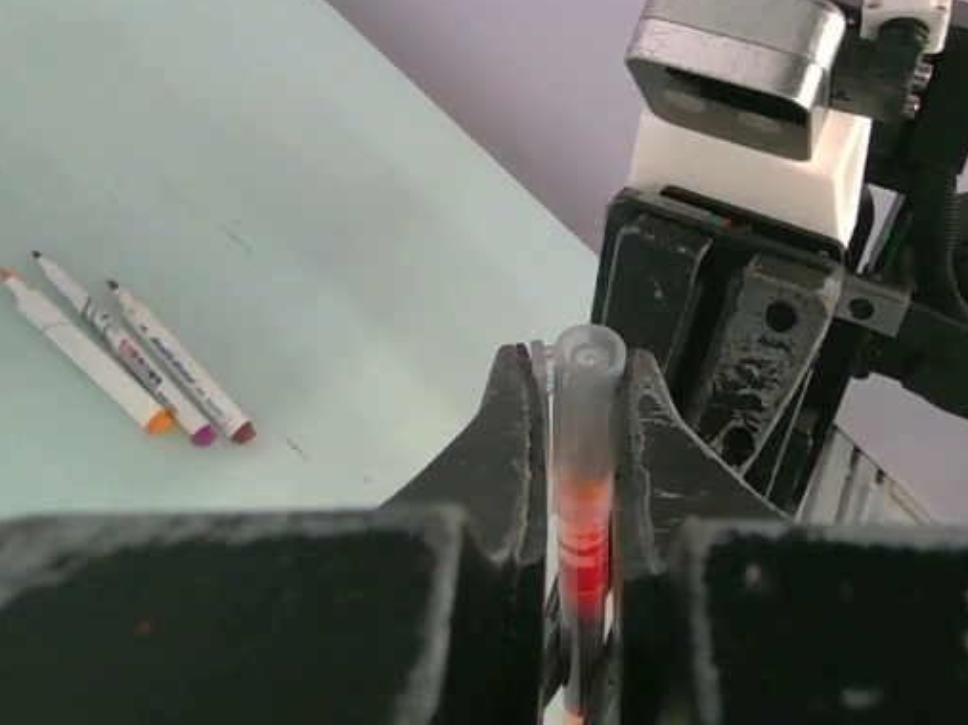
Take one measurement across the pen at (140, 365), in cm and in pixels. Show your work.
Real size ≈ 13.4 cm
Opposite edges: (36, 251), (211, 443)
Size in the image = sqrt((211 - 36)^2 + (443 - 251)^2) = 260 px
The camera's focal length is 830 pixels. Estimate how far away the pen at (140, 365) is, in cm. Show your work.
Depth = focal length * real size / size in the image = 830 * 13.4 / 260 = 42.8 cm
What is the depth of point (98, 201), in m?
0.46
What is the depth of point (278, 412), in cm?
44.3
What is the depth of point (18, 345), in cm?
38.8
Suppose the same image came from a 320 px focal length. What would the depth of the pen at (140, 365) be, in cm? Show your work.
Depth = focal length * real size / size in the image = 320 * 13.4 / 260 = 16.5 cm
